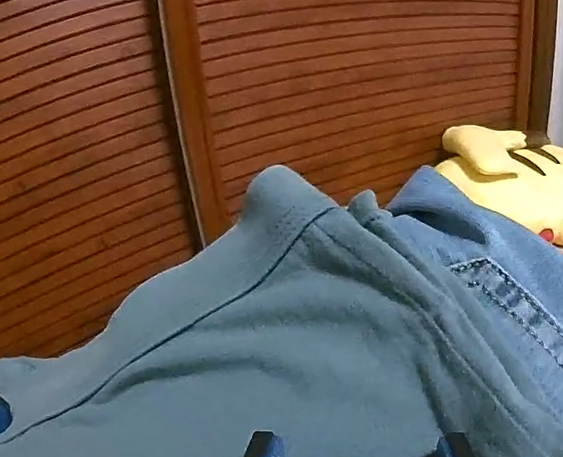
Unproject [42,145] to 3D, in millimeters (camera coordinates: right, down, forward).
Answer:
(-315, -120, 609)

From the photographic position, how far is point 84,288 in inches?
27.75

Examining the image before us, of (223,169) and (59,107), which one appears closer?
(59,107)

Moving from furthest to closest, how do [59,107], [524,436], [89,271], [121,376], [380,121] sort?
[380,121] > [89,271] > [59,107] > [121,376] > [524,436]

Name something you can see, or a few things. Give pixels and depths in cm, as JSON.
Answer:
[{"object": "brown slatted wooden door", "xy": [42, 14], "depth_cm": 54.3}]

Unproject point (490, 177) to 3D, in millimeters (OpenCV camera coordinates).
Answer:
(347, -97, 801)

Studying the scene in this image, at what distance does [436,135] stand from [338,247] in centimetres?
83.0

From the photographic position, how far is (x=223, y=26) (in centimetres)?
63.9

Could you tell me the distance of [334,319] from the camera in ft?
0.501

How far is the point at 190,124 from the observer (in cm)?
67.4

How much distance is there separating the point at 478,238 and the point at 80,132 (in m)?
0.593

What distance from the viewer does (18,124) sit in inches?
22.75

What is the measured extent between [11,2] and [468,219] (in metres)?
0.604

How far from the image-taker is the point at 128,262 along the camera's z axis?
732 mm

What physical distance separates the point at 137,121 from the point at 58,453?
1.926ft

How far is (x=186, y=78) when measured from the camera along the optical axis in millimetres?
646

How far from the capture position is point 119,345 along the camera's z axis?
16.4cm

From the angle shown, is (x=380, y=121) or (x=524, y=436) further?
(x=380, y=121)
